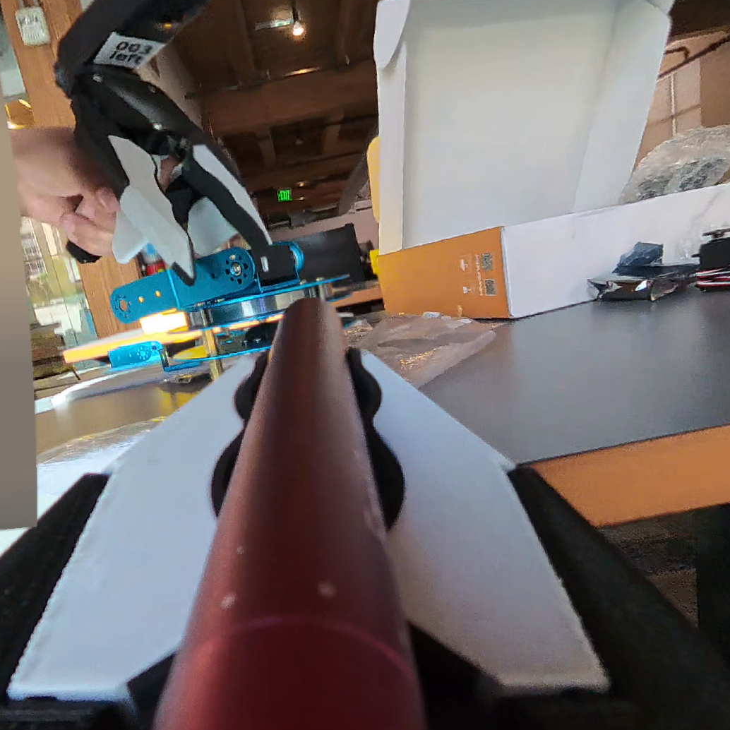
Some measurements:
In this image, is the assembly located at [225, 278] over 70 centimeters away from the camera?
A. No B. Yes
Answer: A.
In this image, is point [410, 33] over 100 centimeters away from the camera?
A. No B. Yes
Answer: A.
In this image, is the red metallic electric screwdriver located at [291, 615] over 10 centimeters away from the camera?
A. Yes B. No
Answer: B.
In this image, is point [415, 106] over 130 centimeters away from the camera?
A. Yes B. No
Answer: B.
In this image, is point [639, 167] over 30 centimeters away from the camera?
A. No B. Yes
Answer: B.
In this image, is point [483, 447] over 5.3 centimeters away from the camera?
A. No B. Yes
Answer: B.
